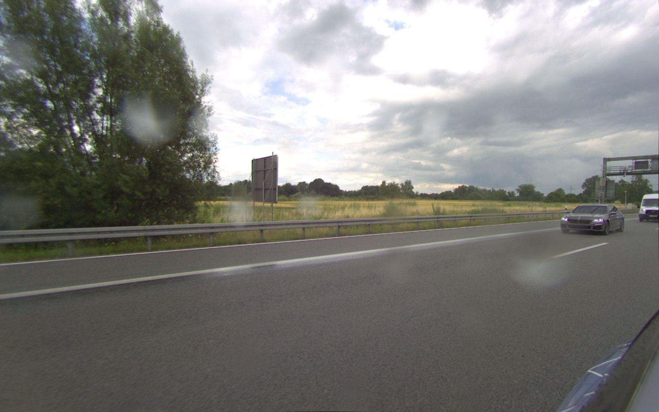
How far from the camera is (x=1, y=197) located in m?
12.6

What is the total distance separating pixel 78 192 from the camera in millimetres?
10599

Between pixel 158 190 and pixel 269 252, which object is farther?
pixel 158 190

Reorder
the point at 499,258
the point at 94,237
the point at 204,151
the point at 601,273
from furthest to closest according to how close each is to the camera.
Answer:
the point at 204,151
the point at 94,237
the point at 499,258
the point at 601,273

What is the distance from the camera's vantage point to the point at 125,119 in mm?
10922

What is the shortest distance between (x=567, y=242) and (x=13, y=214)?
18.9 meters

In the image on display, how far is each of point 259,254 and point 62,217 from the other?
7.42 m

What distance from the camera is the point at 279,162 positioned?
57.4 ft

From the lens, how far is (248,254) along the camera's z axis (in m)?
9.62

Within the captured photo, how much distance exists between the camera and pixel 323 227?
18403 mm

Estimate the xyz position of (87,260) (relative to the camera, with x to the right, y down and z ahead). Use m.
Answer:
(-5.97, 1.42, 8.57)

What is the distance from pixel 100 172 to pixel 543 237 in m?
17.6

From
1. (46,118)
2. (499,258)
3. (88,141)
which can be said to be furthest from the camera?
(88,141)

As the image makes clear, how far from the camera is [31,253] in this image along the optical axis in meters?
9.41

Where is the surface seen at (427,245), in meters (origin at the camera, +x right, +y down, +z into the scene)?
(3.41, 1.41, 11.35)

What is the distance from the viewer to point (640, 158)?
55997 millimetres

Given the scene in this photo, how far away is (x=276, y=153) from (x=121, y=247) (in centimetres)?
891

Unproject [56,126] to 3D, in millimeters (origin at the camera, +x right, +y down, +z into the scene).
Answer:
(-10096, -2730, 12805)

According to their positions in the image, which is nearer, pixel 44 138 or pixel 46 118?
pixel 44 138

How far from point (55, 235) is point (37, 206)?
297 cm

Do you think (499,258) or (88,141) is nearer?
(499,258)

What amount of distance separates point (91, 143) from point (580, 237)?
20.0 meters

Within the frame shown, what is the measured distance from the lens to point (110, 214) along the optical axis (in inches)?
441
